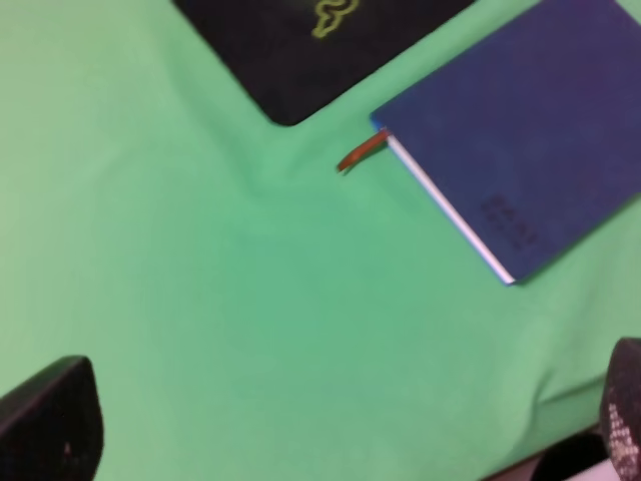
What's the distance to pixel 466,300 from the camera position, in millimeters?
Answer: 412
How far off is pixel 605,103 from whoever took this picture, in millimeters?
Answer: 445
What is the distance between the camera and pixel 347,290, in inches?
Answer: 16.2
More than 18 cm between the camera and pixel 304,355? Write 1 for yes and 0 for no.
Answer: 1
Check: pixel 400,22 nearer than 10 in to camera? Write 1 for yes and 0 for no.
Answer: 0
